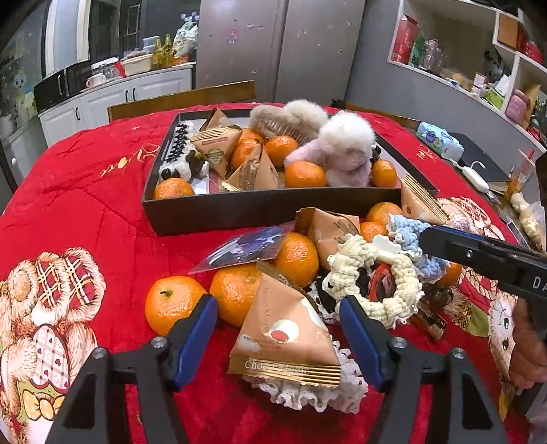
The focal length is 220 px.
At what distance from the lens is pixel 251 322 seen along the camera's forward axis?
0.308ft

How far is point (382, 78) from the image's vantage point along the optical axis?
0.946 metres

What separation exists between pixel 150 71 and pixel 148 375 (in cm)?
176.1

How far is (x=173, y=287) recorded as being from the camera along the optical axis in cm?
11.3

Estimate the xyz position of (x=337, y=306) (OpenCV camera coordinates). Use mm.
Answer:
(37, 49, 119)

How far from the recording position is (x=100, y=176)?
0.226 m

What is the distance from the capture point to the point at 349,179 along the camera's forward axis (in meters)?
0.223

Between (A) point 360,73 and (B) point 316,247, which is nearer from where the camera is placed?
(B) point 316,247

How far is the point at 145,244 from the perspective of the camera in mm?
165

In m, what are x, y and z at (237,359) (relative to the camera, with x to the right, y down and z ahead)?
(-0.018, 0.068, 0.095)

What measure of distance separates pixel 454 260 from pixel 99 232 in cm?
29.3

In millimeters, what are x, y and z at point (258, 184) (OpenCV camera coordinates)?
(-13, -33, 190)

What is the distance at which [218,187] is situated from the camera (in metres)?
0.218

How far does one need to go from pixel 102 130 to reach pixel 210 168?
362 mm

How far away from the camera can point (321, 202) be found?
0.188 metres

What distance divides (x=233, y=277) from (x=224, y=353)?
0.048m

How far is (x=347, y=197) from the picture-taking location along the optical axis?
0.189m

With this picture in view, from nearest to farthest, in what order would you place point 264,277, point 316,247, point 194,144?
point 264,277
point 316,247
point 194,144

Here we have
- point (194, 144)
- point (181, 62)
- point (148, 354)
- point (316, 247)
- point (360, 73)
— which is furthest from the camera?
point (181, 62)

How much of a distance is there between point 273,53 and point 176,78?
27.95 inches

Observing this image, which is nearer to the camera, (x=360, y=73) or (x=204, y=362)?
(x=204, y=362)

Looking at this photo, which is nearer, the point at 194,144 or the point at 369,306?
the point at 369,306

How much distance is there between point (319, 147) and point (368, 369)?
19.8cm
